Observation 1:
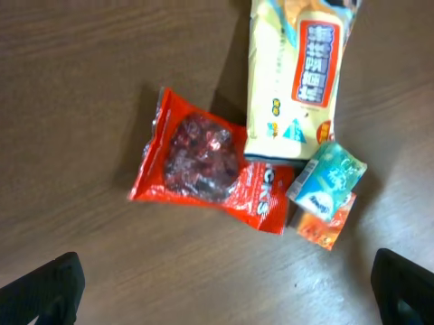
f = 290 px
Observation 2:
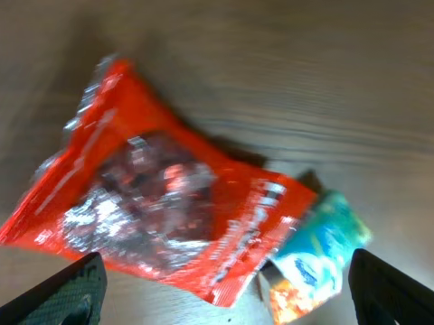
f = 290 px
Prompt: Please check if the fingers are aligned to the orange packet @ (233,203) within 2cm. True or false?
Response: false

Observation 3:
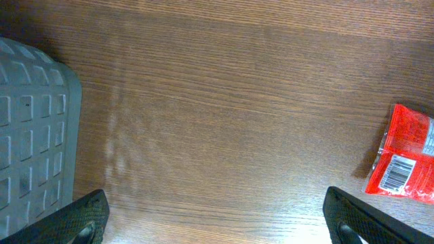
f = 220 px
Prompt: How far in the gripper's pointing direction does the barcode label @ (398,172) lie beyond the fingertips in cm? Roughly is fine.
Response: 13

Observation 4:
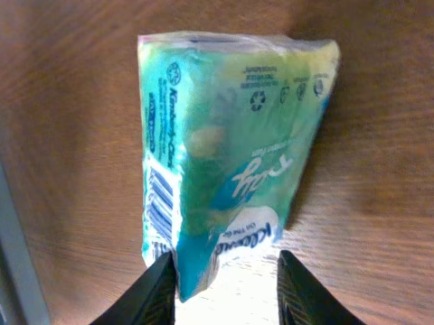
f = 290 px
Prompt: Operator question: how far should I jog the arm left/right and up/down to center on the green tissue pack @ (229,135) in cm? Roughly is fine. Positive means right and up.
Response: 0, 5

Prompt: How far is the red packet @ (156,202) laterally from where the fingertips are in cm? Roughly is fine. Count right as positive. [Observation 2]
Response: -4

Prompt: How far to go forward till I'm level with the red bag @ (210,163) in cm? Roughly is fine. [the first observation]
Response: 19

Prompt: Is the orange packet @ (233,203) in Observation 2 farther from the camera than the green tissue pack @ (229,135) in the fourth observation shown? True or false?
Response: true

